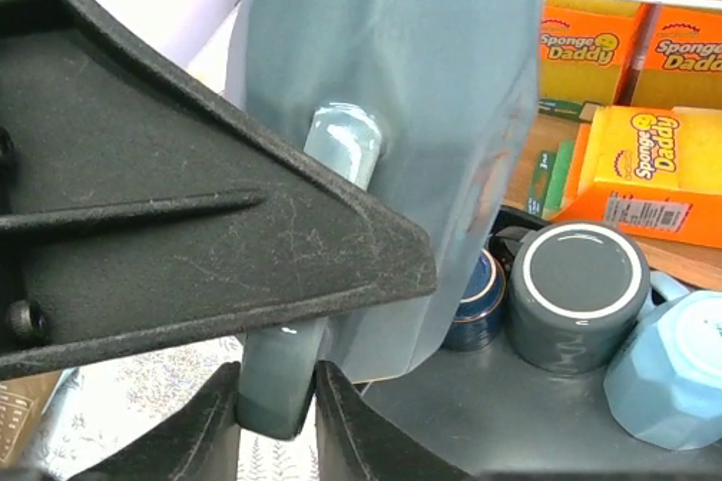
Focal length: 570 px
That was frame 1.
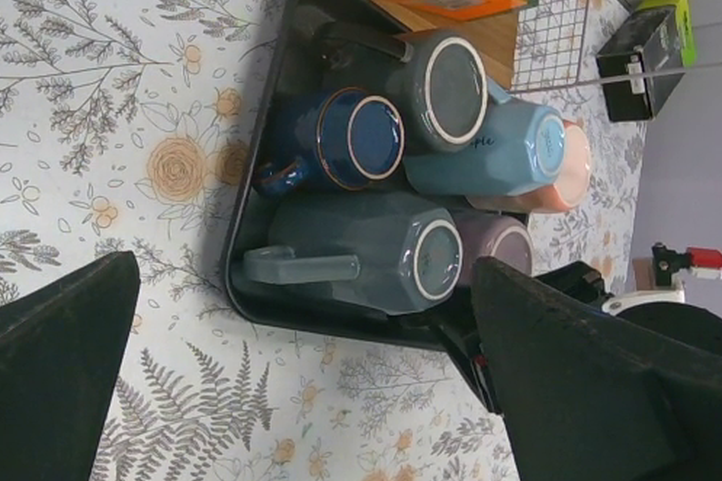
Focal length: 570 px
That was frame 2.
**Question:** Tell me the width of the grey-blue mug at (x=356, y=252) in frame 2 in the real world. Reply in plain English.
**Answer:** The width across the grey-blue mug at (x=356, y=252) in frame 2 works out to 69 mm.

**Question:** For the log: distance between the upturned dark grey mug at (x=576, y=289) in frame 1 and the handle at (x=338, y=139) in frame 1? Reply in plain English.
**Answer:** The distance from the upturned dark grey mug at (x=576, y=289) in frame 1 to the handle at (x=338, y=139) in frame 1 is 317 mm.

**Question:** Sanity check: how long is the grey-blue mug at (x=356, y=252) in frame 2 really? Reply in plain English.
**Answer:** Along its longest axis, the grey-blue mug at (x=356, y=252) in frame 2 measures 127 mm.

